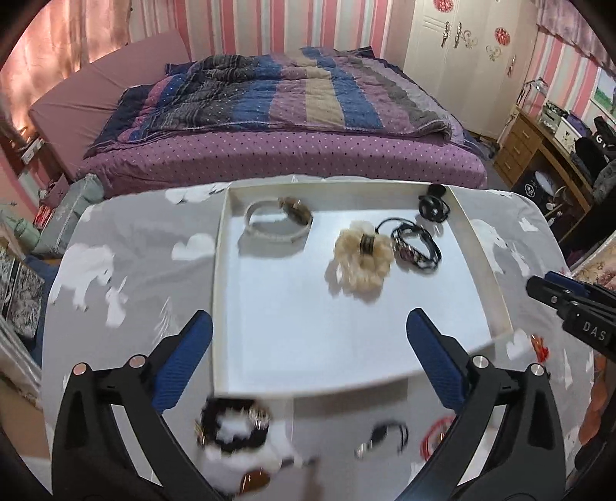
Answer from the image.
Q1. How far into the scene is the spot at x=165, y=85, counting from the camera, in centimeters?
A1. About 101.3cm from the camera.

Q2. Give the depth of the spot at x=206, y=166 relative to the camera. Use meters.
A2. 0.892m.

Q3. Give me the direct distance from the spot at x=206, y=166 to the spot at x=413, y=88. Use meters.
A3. The distance is about 1.438m.

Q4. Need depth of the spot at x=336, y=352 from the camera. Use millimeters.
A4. Depth: 218mm.

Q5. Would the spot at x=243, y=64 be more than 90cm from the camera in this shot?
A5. Yep

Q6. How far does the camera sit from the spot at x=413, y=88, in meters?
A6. Depth: 1.271m.

